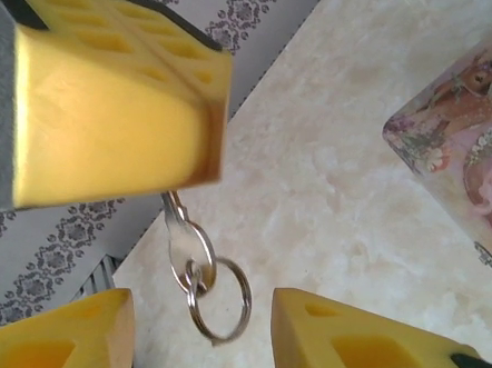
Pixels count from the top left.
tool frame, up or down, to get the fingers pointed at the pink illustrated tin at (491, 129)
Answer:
It's down in the gripper's frame.
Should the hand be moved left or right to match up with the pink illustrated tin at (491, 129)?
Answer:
Going by the photo, right.
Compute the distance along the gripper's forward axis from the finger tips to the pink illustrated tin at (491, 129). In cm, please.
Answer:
The pink illustrated tin at (491, 129): 15.8cm.
